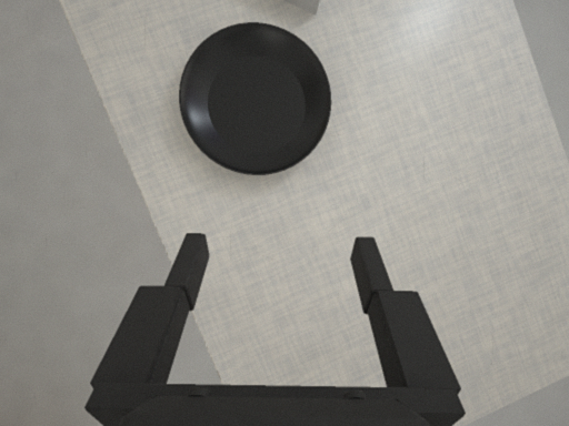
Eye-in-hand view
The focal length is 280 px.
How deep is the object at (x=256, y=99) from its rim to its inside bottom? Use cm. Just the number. 1.7
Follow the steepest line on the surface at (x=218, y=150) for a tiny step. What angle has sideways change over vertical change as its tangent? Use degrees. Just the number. 58
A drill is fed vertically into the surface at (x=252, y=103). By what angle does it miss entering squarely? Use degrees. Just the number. 0
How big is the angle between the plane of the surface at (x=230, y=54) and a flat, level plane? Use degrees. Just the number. 28
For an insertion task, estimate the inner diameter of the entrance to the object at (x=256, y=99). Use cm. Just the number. 16.6
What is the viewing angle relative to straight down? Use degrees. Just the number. 5
